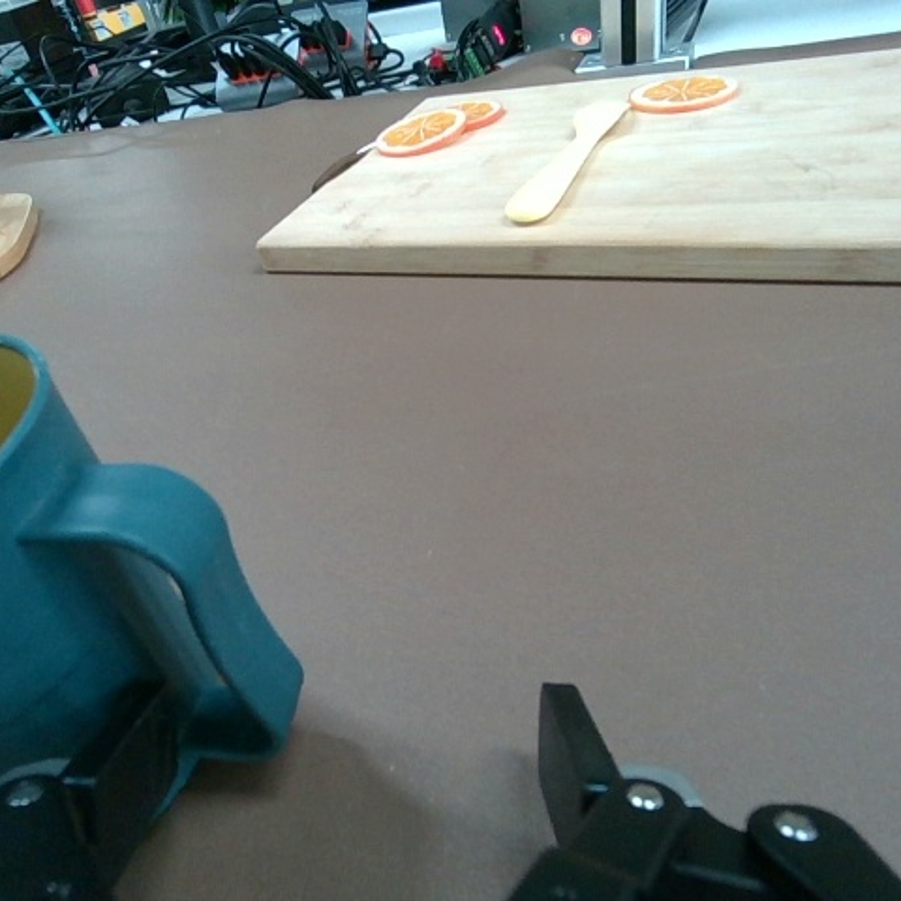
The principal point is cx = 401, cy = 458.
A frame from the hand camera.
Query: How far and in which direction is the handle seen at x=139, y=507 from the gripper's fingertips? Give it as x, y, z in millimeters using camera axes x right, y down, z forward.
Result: (-33, -54, -44)
